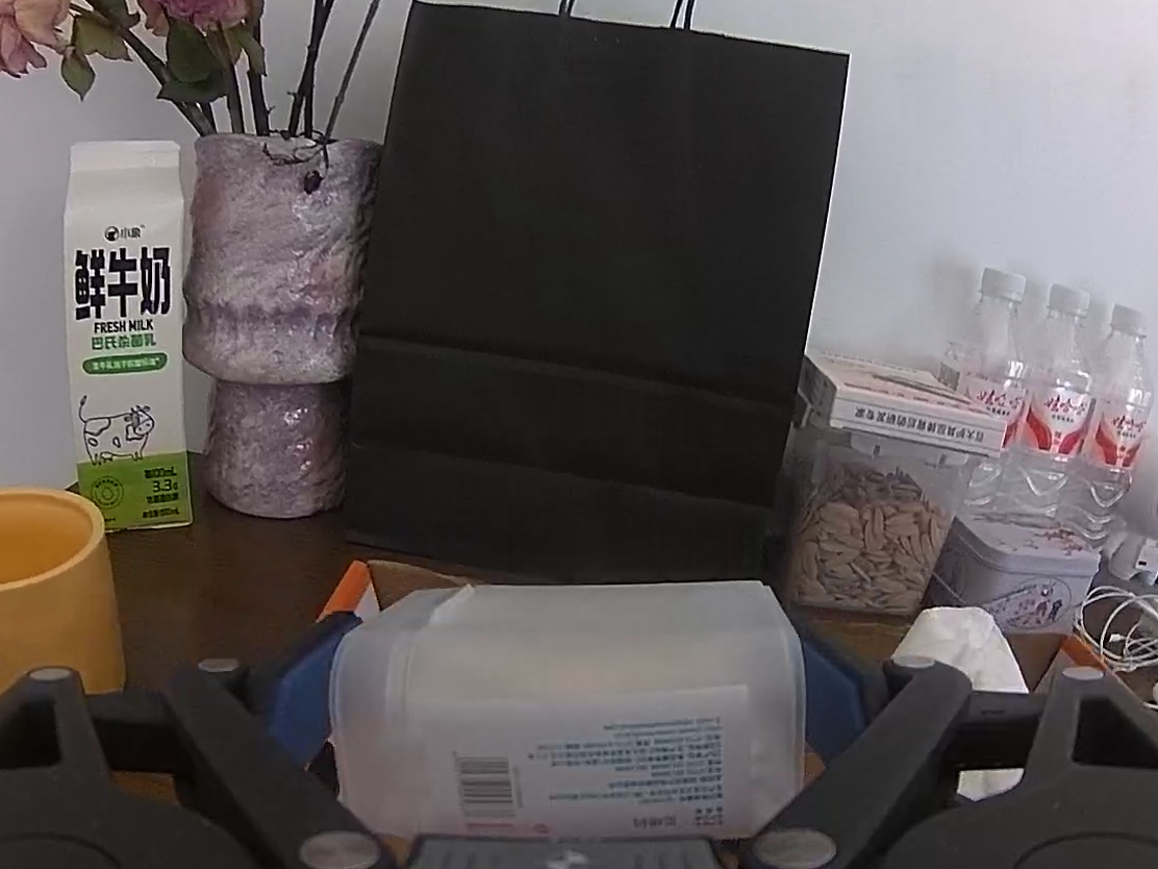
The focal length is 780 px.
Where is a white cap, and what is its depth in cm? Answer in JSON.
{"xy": [999, 284], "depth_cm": 48.1}
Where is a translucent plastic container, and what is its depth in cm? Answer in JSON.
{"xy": [605, 709], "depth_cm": 10.7}
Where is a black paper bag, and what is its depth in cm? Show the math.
Position in the image: (605, 205)
Edge pixels: (374, 222), (812, 294)
Span in the image = sqrt((812 - 374)^2 + (294 - 222)^2) = 444 px
Actual span: about 24.8 cm
Distance from the camera = focal length * actual span / span in the image = 780 * 24.8 / 444 = 43.6 cm
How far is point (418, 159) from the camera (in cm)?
41.1
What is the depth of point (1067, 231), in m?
0.490
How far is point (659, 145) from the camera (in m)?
0.402
